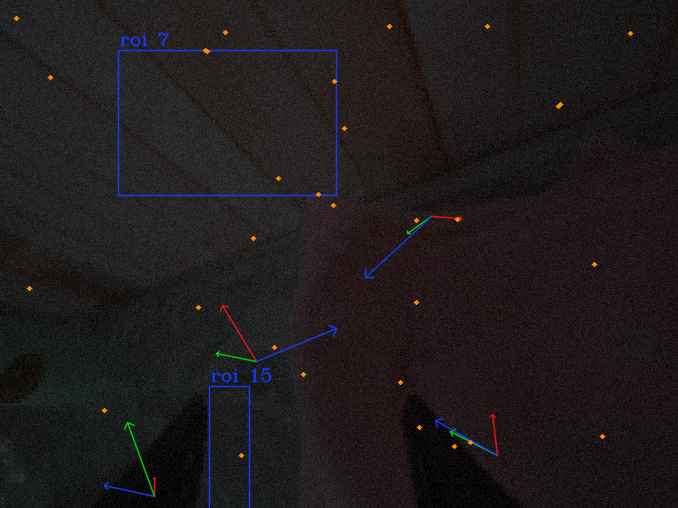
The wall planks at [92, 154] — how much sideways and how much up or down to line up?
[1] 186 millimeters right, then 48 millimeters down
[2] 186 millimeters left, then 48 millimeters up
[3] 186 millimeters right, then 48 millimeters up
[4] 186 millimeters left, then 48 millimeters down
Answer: [2] 186 millimeters left, then 48 millimeters up
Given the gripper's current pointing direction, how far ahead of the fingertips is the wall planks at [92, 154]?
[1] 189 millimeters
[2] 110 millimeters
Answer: [1] 189 millimeters
